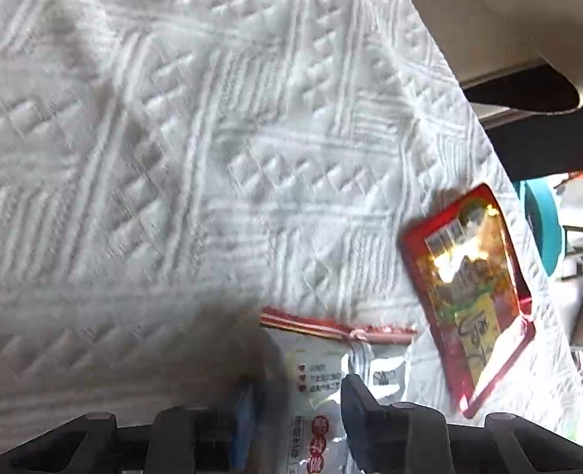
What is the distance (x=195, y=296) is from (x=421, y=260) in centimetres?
12.4

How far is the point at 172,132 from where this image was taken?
0.16m

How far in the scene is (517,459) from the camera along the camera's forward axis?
0.07 m

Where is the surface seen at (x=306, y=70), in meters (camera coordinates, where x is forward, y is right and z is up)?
(0.203, 0.007, 0.079)

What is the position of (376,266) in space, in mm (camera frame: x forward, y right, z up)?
(215, 41, -14)

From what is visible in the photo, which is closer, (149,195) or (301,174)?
(149,195)

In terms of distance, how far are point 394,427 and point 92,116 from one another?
0.14m

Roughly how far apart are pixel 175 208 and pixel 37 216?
4.9 cm

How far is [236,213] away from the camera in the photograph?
6.76 inches

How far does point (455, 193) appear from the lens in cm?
26.2

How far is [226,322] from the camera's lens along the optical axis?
164mm

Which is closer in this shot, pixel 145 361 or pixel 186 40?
pixel 145 361

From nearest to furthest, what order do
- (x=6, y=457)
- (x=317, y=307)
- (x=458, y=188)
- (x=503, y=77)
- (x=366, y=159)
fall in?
(x=6, y=457), (x=317, y=307), (x=366, y=159), (x=458, y=188), (x=503, y=77)

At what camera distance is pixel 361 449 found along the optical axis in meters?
0.10

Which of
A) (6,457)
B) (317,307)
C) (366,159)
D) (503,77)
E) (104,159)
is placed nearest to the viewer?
(6,457)

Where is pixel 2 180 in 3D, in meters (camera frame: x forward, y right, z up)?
(0.121, -0.091, 0.020)

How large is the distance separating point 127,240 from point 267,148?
7.0cm

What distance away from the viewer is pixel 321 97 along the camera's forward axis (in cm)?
20.7

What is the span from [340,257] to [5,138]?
0.15m

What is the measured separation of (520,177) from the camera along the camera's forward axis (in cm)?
111.3

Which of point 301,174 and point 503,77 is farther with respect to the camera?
point 503,77

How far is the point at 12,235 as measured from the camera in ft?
0.40

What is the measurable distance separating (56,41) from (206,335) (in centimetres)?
12.1
